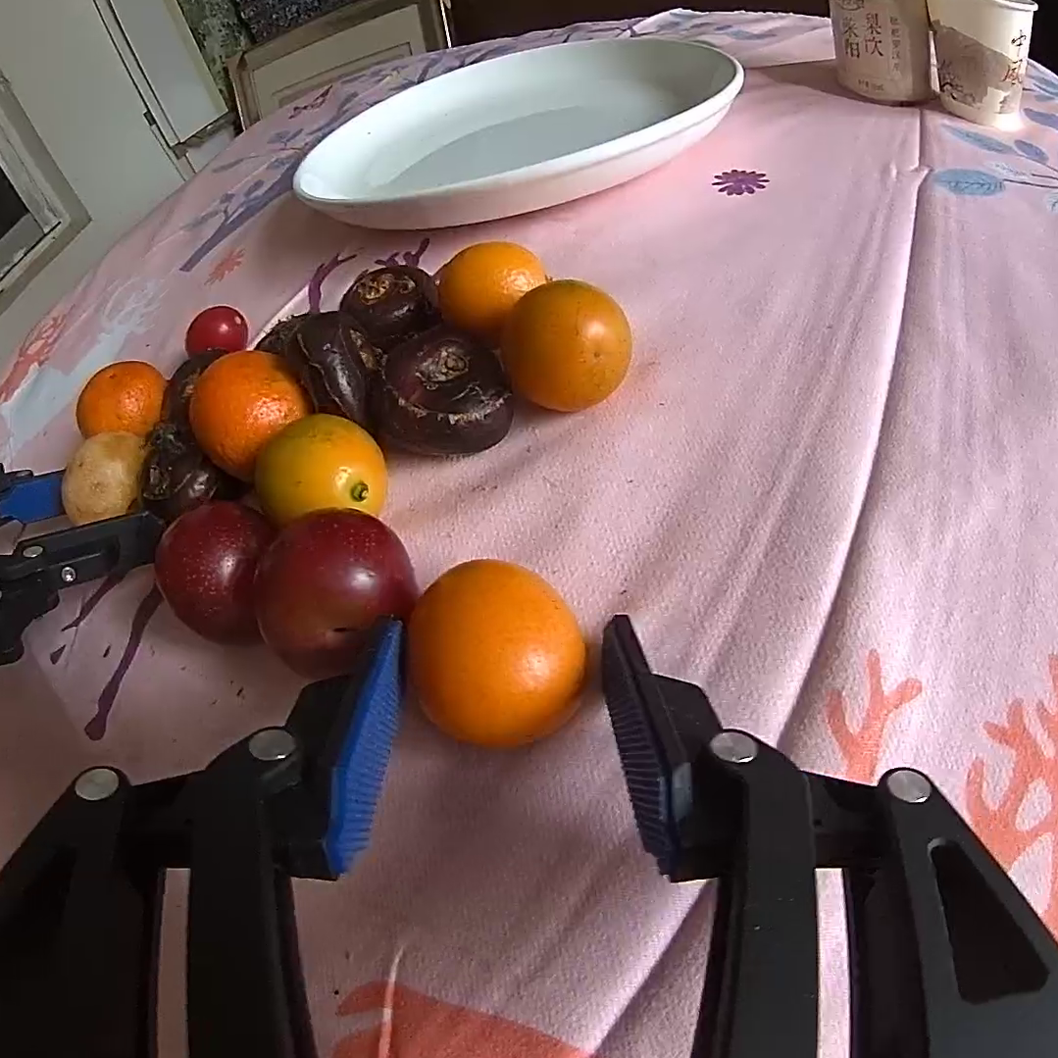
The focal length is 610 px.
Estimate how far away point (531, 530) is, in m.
0.155
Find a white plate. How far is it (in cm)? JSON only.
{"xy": [521, 132], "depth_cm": 32.1}
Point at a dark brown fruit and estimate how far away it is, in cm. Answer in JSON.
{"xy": [439, 393], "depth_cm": 16.9}
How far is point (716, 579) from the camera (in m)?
0.130
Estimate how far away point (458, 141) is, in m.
0.339
